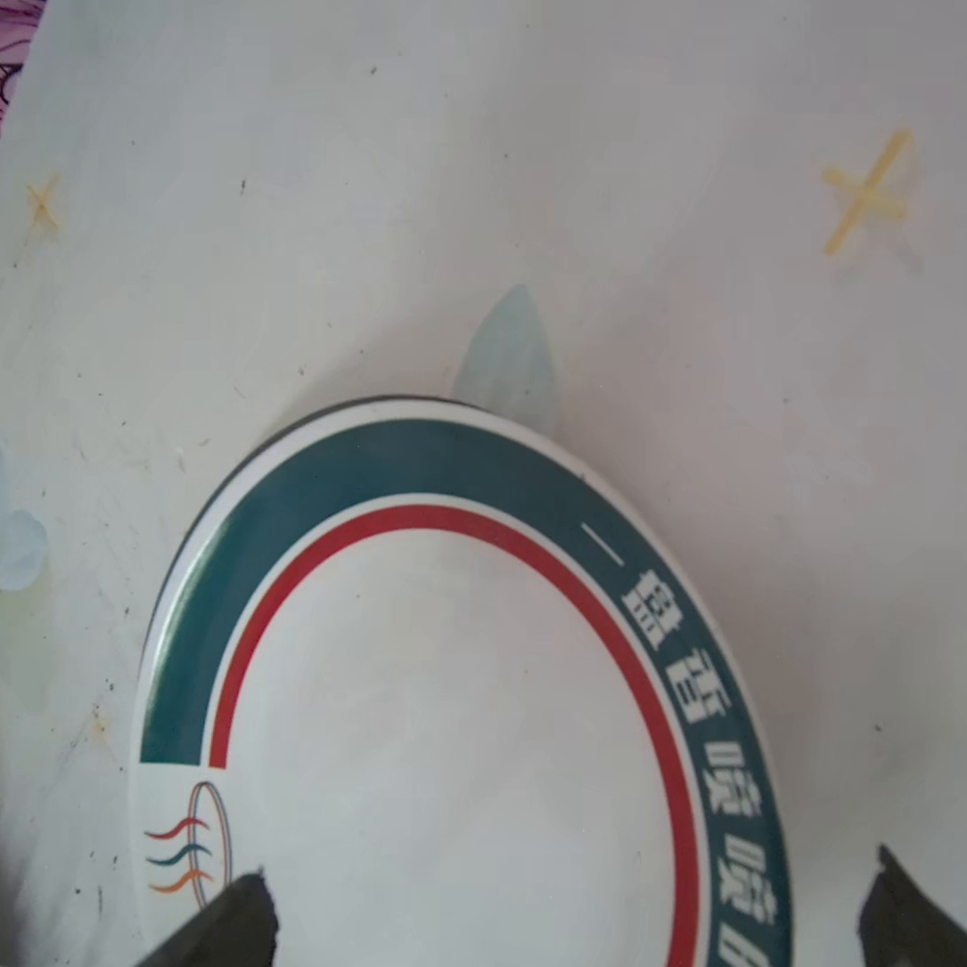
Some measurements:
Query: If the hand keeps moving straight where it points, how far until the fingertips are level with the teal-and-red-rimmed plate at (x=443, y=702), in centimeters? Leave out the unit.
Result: 6.2
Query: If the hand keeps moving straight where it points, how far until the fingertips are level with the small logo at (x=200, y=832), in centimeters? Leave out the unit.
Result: 6.2
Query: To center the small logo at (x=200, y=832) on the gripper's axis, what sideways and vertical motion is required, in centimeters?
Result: left 10.4, then down 5.5
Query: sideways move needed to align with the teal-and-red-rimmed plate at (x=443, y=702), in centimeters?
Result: left 3.0
